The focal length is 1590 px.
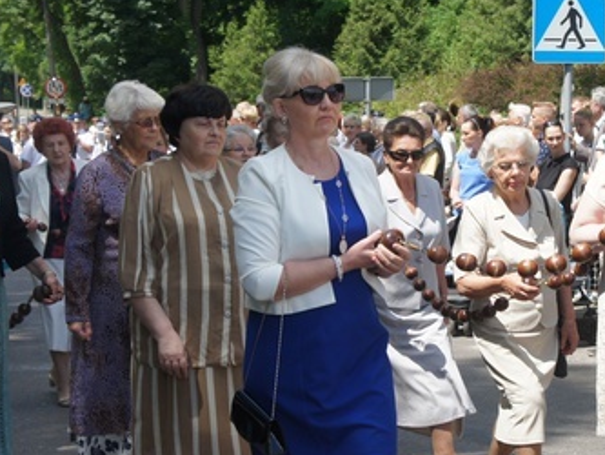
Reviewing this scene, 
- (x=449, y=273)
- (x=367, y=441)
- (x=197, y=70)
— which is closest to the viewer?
(x=367, y=441)

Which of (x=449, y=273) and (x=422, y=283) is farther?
(x=449, y=273)

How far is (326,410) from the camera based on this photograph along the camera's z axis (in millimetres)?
4953

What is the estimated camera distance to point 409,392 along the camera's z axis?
667 cm

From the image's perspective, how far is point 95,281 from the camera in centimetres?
693

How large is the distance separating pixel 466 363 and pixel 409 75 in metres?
34.7

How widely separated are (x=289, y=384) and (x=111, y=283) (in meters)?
2.10

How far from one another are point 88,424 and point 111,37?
4757 cm

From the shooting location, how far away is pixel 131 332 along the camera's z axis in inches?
253

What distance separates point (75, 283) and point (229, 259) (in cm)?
89

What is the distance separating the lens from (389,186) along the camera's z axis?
7335 mm

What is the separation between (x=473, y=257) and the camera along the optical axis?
267 inches

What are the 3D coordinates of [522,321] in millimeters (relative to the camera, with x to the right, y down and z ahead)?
(966, 412, 6928)

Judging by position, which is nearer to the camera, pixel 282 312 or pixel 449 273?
pixel 282 312

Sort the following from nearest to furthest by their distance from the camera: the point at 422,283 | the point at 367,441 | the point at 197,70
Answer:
the point at 367,441 < the point at 422,283 < the point at 197,70

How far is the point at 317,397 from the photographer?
495 cm

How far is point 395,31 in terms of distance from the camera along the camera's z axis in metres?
47.9

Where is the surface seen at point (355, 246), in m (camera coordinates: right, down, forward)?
(0.16, 0.06, 4.88)

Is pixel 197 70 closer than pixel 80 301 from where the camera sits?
No

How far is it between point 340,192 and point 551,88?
29.0 metres

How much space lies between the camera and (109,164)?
6950 millimetres

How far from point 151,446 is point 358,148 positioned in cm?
732

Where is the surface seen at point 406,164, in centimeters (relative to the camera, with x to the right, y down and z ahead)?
(48, -29, 742)
